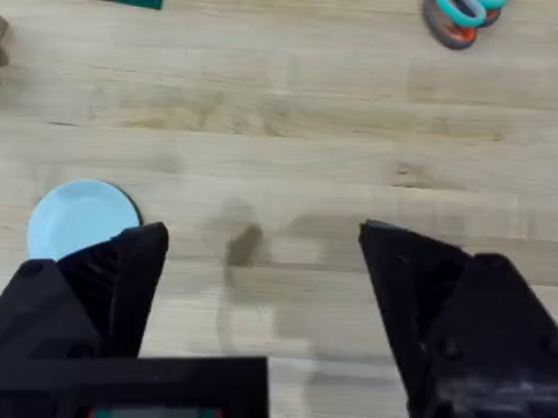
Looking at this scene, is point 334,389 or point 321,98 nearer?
point 334,389

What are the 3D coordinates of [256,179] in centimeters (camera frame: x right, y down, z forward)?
(-2.4, -3.1, 44.1)

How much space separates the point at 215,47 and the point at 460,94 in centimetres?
26.6

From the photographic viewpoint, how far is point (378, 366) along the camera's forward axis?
426 millimetres

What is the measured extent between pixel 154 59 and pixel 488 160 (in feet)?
1.211

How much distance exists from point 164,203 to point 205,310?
11.7 centimetres

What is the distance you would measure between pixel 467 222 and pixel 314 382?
22.4 cm

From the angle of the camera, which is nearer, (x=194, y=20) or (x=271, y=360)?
(x=271, y=360)

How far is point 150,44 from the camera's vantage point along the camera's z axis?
45.1 centimetres

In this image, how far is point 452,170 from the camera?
1.472 feet

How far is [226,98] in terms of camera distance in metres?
0.448

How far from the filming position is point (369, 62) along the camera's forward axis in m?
0.457

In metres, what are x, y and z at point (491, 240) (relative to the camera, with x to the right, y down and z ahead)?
(0.215, 0.032, 0.442)

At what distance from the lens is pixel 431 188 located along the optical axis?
17.55 inches

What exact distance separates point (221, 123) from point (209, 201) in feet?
0.274

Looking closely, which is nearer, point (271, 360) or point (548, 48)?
point (271, 360)

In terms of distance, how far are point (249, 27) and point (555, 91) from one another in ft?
1.090

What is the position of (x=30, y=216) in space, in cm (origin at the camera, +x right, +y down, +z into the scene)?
(-25.5, 0.8, 42.5)

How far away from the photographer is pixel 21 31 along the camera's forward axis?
0.448 m

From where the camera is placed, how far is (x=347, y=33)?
459mm

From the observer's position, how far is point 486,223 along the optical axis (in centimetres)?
44.4
